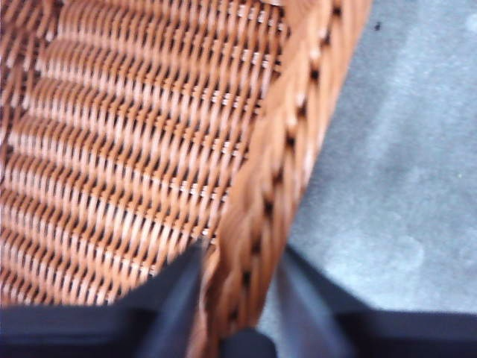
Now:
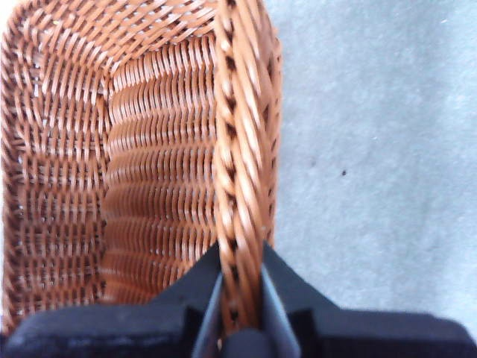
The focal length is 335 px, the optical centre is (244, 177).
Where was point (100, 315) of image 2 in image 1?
on the gripper
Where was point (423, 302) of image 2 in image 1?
out of view
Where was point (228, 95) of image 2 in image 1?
moved
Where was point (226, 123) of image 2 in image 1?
moved
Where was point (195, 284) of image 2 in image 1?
on the gripper
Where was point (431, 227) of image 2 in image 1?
out of view
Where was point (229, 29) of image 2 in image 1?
moved
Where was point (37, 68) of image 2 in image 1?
out of view
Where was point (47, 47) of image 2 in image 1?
out of view
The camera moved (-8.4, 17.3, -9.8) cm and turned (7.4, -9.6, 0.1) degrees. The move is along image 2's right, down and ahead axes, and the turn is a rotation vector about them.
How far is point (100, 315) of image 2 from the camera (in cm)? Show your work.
Match in image 1: it moves with the camera, so can't triangulate
Depth by eye ≈ 5.6 cm
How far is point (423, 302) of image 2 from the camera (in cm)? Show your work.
Match in image 1: out of view, so can't triangulate
Depth by eye ≈ 21.7 cm
